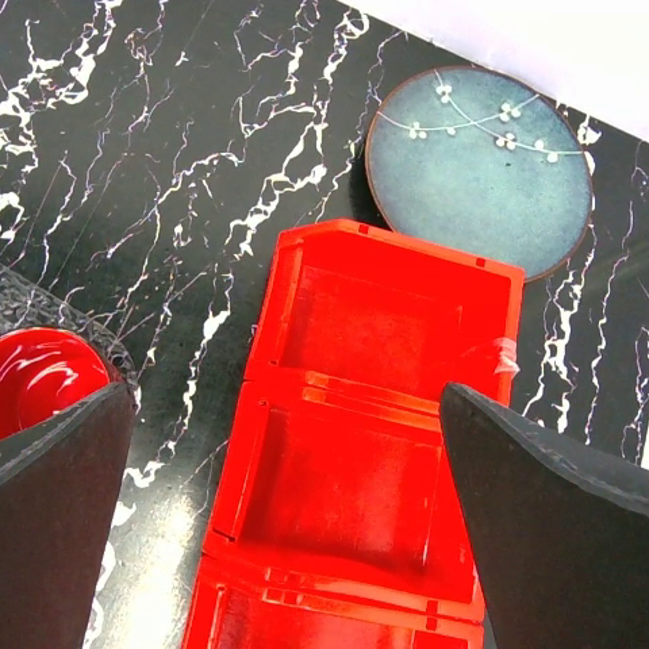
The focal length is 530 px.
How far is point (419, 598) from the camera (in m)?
0.326
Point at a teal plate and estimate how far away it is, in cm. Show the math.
Position in the image: (480, 172)
Opposite edges: (372, 125), (591, 204)
Size in pixels = √((591 - 372)² + (204 - 125)²) = 233 px
True size ≈ 21.0 cm
Distance from the camera = focal length · true size / size in pixels = 530 · 21.0 / 233 = 47.8 cm
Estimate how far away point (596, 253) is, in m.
0.494
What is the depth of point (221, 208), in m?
0.446
